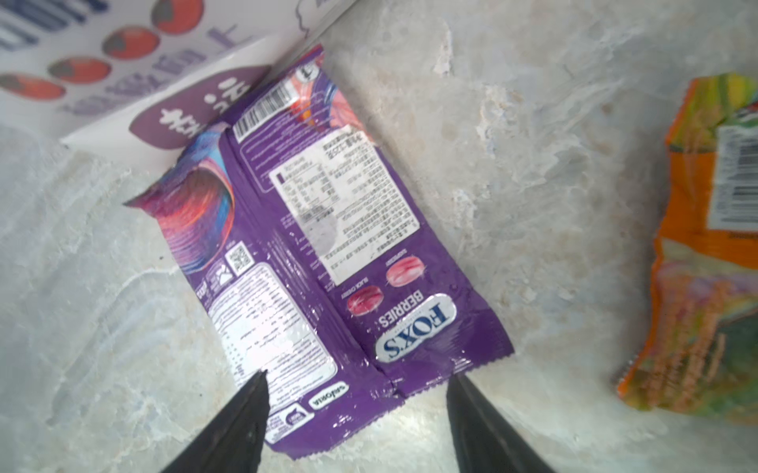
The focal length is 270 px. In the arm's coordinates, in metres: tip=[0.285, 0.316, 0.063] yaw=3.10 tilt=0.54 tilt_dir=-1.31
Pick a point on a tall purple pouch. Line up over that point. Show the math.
Tall purple pouch: pixel (340, 301)
Where the gripper would land: (376, 351)
Error right in the image ≈ -0.018 m
Error up in the image ≈ 0.022 m
Image right, in the arm's axes = (cos(yaw), sin(yaw)) = (cos(3.10), sin(3.10)) = (-0.999, 0.042)
Image up, in the arm's axes = (-sin(yaw), cos(yaw)) = (-0.042, -0.999)
Move = error right × image right + error up × image up = -0.018 × (-0.999, 0.042) + 0.022 × (-0.042, -0.999) = (0.017, -0.023) m
Target = tip + move = (0.285, 0.316) + (0.017, -0.023) = (0.302, 0.293) m
Length of the move = √(0.017² + (-0.023)²) = 0.029 m
Lined up already (within 0.02 m)? 0.029 ≥ 0.02, so no
